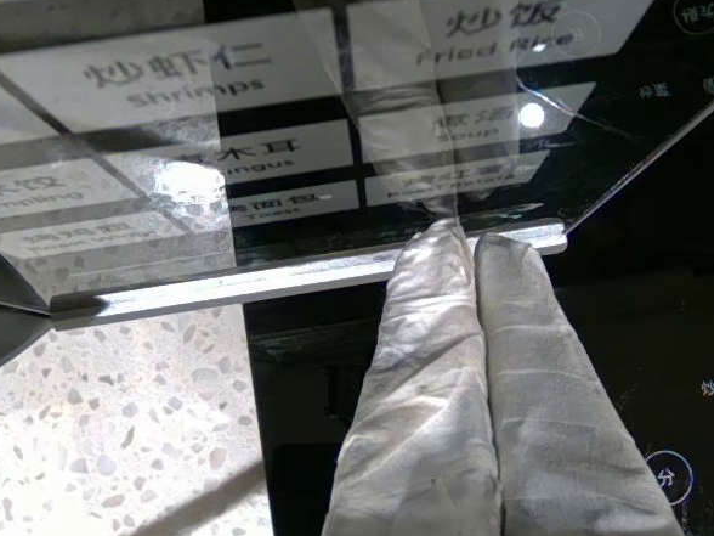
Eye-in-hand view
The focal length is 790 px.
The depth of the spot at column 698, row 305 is 18.9 cm.
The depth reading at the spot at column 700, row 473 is 18.3 cm.
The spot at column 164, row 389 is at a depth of 18.7 cm.
